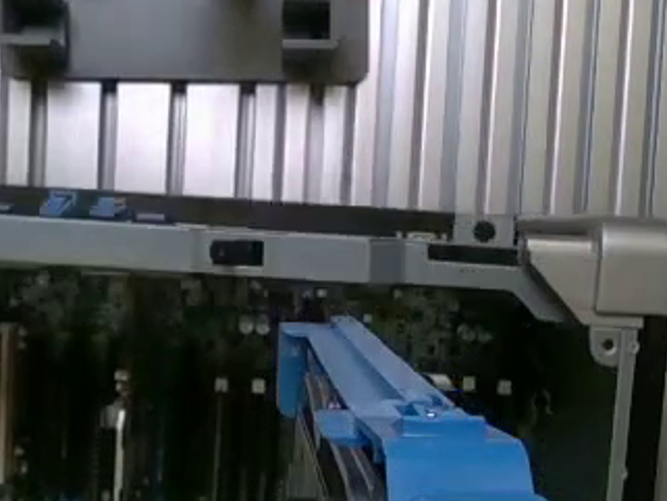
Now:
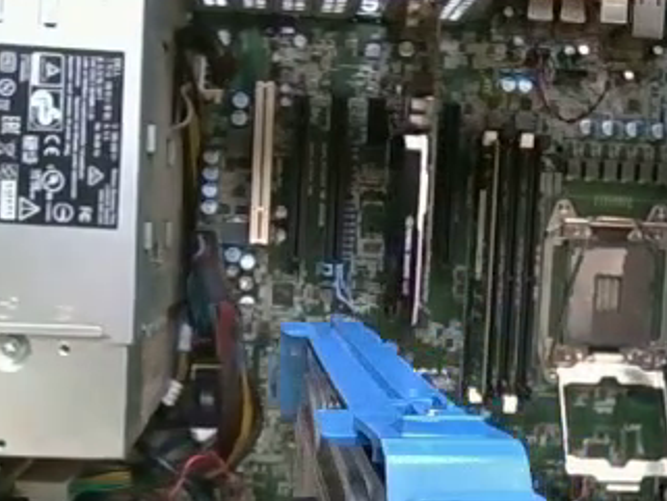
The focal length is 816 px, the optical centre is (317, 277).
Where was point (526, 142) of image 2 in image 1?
[258, 387]
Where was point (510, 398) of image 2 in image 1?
out of view
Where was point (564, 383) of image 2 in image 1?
out of view
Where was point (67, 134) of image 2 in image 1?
out of view
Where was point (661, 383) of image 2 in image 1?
out of view
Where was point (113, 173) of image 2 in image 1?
out of view
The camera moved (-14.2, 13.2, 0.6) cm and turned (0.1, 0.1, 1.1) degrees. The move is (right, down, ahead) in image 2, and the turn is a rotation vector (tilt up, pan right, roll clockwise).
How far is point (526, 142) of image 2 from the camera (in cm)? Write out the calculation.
Match in image 1: (258, 387)
Lens distortion: small
Corrected for the turn = (258, 387) rotated by (-0.1, -0.1, -1.1) degrees = (259, 390)
Parallax in x = 259 − 526 = -267 px
Pixels from centre = 259 − 317 = -58 px
Depth = (focal length × move right − pixels from centre × move ahead) ÷ parallax = (816 × (-14.2) − (-58) × 0.6) ÷ (-267) = (-11587.2 − (-34.8)) ÷ (-267) = -11552.4 ÷ (-267) = 43.3 cm
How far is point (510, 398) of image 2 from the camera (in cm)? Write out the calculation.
Match in image 1: out of view, so can't triangulate
Estimated depth ≈ 44.0 cm
